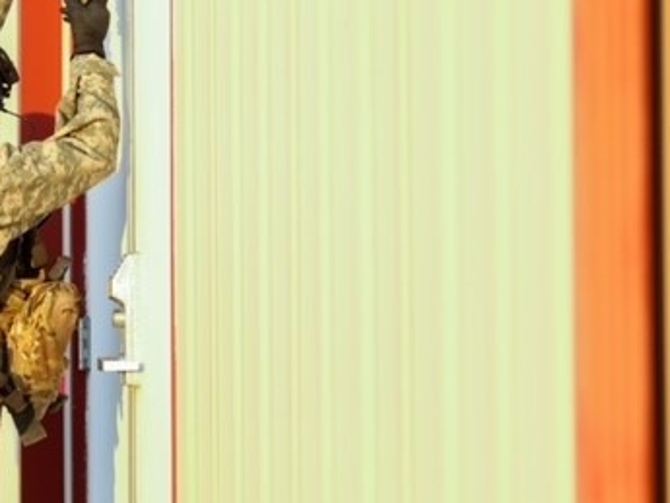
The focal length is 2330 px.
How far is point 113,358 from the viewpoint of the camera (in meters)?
6.50

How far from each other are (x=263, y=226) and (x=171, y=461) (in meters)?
1.28

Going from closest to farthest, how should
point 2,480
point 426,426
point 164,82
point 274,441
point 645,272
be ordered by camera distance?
point 645,272
point 426,426
point 274,441
point 164,82
point 2,480

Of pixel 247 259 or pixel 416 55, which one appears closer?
pixel 416 55

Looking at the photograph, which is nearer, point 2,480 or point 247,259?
point 247,259

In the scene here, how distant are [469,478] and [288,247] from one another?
103 cm

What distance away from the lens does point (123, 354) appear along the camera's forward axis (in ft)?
21.0

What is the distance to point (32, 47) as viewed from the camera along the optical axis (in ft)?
24.6

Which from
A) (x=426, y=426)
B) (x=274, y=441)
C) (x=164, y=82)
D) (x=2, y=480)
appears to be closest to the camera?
(x=426, y=426)

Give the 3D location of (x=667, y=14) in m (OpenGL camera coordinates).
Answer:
(0.41, 0.29, -2.89)

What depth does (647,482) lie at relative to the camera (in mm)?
2886

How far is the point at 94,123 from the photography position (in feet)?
18.2

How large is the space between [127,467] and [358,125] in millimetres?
2712

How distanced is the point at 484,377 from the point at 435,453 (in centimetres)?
24

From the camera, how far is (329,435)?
4002 millimetres

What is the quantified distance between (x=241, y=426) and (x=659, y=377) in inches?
71.7

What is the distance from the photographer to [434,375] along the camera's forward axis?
3.46m

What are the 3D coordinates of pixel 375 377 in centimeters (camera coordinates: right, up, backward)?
(7, -20, -375)

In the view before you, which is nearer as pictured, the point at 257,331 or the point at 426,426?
the point at 426,426

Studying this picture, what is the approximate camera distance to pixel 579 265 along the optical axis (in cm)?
292

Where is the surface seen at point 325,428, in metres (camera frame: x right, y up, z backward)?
(-0.02, -0.30, -4.02)

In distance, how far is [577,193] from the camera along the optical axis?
2.93m

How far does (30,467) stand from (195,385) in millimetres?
2445
